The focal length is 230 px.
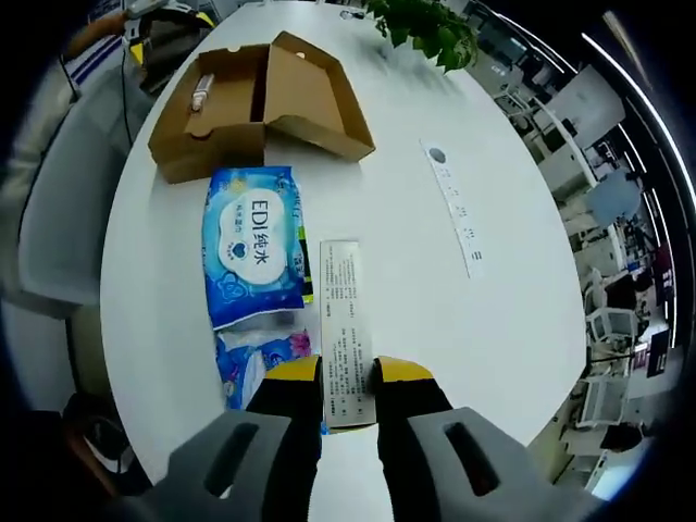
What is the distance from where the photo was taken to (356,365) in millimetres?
108

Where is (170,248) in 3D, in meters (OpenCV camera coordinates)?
(-0.228, -0.011, 0.226)

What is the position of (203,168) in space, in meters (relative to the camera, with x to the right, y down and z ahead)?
(-0.194, -0.119, 0.245)

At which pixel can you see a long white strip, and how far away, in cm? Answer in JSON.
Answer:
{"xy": [457, 207], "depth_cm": 37.0}

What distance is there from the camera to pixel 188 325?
0.209m

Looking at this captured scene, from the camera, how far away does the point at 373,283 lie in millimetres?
286

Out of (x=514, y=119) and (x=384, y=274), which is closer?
(x=384, y=274)

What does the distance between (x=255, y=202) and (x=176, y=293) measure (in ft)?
0.480

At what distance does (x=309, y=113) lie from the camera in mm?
285

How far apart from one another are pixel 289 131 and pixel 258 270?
16.2cm

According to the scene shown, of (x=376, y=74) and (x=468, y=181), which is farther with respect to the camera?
(x=376, y=74)

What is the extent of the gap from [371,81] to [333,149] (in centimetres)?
34.2

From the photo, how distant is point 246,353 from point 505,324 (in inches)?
15.74

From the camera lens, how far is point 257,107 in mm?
325

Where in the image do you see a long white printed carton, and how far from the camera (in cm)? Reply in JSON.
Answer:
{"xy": [346, 326], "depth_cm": 12.0}

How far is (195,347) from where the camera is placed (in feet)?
0.671

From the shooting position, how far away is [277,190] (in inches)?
9.84

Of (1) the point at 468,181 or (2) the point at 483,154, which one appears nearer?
(1) the point at 468,181

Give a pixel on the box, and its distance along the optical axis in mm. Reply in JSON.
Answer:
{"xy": [245, 103], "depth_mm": 322}

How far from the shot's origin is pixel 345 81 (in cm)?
34.6

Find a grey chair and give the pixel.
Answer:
(60, 218)

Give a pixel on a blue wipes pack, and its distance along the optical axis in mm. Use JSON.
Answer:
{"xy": [251, 256], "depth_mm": 220}
